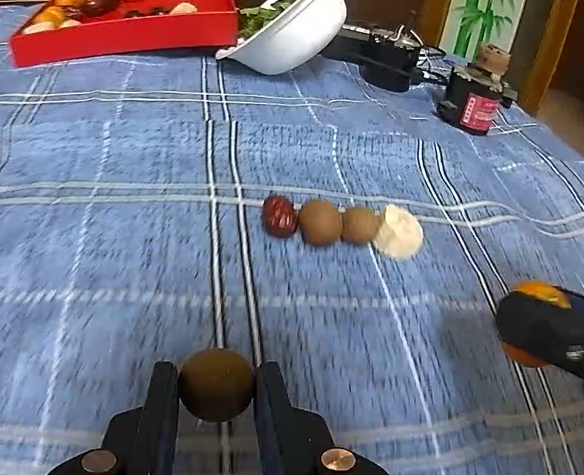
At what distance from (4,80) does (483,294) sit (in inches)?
17.07

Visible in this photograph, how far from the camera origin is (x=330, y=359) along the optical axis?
0.614 ft

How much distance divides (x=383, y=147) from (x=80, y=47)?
30.4 cm

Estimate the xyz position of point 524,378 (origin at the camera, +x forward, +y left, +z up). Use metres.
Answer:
(0.198, -0.125, -0.069)

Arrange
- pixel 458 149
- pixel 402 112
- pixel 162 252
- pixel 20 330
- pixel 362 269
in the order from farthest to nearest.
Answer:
pixel 402 112
pixel 458 149
pixel 362 269
pixel 162 252
pixel 20 330

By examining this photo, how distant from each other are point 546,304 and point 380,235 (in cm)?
12.0

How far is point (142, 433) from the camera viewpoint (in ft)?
0.259

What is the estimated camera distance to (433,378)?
0.621ft

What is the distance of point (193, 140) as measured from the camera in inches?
11.52

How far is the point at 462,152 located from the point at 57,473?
0.374 metres

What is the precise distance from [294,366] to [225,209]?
104 millimetres

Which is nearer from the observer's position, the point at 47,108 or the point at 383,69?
the point at 47,108

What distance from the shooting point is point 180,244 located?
0.219 m

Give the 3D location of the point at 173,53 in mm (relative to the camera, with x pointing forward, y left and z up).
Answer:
(416, 115, 194)

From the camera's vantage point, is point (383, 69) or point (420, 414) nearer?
point (420, 414)

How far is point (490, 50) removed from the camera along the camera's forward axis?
359 mm

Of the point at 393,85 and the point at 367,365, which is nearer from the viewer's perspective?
the point at 367,365

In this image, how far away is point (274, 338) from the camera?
19.0 centimetres

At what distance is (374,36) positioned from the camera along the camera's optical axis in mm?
418

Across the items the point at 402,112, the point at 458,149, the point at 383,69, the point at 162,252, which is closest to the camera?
the point at 162,252

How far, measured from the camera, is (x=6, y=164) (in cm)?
23.9

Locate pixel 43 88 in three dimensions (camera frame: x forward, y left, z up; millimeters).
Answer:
(327, 212, 137)

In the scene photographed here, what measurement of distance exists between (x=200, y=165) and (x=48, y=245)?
4.39 inches
